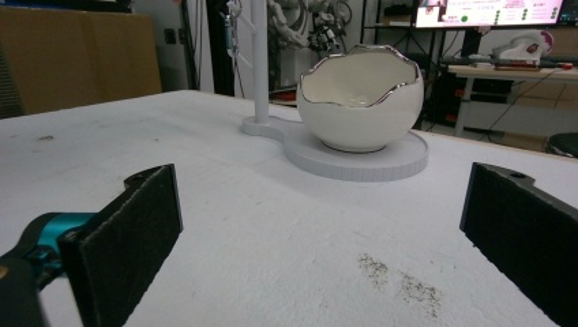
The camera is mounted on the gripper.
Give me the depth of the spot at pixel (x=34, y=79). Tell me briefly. Depth: 1.67 m.
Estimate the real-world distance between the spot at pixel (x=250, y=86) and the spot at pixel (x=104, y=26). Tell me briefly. Looks like 0.97 m.
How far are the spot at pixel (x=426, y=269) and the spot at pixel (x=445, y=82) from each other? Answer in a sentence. My estimate is 2.67 m.
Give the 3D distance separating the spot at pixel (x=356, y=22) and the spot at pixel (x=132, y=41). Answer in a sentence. I'd say 2.17 m.
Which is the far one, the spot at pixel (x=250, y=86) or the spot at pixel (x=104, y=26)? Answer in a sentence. I think the spot at pixel (x=250, y=86).
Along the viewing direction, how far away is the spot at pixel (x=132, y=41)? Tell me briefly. Approximately 1.92 m.
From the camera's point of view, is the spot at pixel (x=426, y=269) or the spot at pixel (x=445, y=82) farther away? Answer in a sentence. I'd go with the spot at pixel (x=445, y=82).
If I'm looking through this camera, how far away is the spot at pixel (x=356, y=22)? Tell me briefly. About 3.06 m from the camera.
